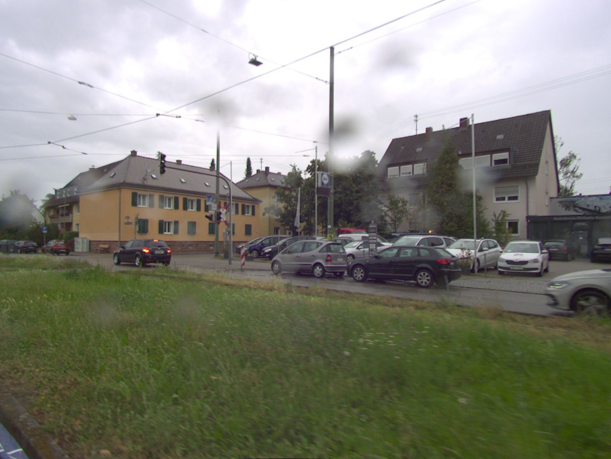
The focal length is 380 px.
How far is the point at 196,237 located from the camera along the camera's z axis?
44526 millimetres

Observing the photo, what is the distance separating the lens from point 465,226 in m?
33.8

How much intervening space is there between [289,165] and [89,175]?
34.7 meters

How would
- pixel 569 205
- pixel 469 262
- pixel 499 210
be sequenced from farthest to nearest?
1. pixel 569 205
2. pixel 499 210
3. pixel 469 262

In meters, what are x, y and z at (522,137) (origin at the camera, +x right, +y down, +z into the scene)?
(20.26, -8.32, 36.80)

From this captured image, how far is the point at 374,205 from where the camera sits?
119 feet

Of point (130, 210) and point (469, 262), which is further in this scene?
point (130, 210)

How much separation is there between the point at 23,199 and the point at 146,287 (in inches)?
2618

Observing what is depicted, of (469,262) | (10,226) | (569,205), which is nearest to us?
(469,262)

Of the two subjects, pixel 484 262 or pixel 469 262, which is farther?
pixel 484 262

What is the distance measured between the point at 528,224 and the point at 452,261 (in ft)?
78.8

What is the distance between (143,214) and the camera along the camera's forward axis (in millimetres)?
39120

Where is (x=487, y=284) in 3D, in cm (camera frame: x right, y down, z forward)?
(662, 193, 1431)

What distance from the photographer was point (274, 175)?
6763 cm

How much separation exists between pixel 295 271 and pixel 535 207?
25725 millimetres

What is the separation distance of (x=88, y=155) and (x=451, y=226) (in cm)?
2837

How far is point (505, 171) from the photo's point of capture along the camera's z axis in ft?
113

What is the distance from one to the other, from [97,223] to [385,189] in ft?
103

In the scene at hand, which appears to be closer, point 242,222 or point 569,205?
point 569,205

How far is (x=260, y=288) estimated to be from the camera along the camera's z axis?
36.0 ft

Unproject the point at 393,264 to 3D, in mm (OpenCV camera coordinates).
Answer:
(3167, 1228, 13962)

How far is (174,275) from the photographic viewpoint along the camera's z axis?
13567mm

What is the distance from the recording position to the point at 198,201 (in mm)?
44791
